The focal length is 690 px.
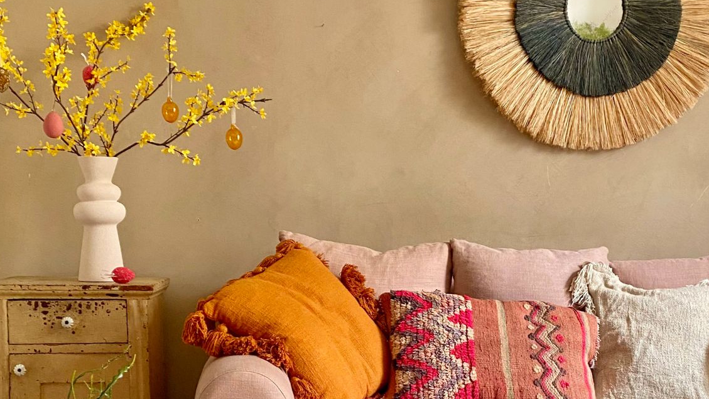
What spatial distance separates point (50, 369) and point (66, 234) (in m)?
0.57

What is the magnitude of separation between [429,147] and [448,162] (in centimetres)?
9

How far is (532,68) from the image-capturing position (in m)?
2.48

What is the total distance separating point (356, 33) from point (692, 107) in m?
1.26

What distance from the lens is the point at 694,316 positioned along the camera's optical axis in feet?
6.42

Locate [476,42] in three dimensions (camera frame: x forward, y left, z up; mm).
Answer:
(2471, -442, 567)

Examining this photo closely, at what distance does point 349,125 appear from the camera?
256 centimetres

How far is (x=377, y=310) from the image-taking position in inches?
81.5

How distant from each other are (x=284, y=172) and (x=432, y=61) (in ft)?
2.26

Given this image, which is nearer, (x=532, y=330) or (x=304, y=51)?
(x=532, y=330)

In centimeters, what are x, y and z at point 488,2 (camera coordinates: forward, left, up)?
(246, -48, 71)

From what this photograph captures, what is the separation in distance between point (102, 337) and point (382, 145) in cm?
117

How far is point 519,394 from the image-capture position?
73.5 inches

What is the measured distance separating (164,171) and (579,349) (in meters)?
1.58

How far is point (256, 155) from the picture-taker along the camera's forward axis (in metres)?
2.57

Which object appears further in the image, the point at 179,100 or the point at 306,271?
the point at 179,100

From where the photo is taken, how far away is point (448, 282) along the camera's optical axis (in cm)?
228

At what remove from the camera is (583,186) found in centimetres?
254

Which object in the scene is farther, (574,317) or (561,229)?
(561,229)

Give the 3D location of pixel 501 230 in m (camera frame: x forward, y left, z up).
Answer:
(2.56, -0.55, -0.11)

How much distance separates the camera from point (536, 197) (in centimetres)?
255
